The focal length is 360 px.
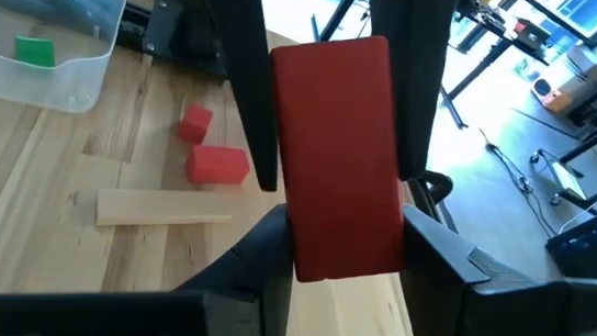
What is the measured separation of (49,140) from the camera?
33.9 centimetres

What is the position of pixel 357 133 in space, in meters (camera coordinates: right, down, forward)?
(0.014, -0.008, 0.087)

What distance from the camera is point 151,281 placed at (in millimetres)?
310

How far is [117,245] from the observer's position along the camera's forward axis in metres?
0.314

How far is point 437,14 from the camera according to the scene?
8.9 centimetres

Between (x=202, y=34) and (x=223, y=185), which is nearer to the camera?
(x=223, y=185)

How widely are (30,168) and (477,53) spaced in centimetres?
446.1

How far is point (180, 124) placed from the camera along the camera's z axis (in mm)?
409

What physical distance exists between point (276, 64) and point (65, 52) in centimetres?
42.6

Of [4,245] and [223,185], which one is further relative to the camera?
[223,185]

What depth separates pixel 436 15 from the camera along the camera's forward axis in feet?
0.291

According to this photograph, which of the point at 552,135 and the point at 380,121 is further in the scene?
the point at 552,135

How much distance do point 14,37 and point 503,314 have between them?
49.8 centimetres

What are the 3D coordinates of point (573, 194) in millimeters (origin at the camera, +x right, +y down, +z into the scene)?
(2441, 239, 3067)

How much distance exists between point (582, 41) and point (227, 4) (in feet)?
20.148

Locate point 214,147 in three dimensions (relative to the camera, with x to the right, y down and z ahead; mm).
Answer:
(-92, -23, 397)

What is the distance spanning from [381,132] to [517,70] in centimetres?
544.5

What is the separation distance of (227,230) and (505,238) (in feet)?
8.153

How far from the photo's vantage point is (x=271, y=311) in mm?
72

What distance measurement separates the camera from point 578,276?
2366 millimetres

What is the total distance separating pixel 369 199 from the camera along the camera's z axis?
8.9 cm

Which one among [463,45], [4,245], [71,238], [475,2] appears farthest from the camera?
[463,45]

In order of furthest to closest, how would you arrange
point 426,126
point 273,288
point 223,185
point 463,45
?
point 463,45 → point 223,185 → point 426,126 → point 273,288
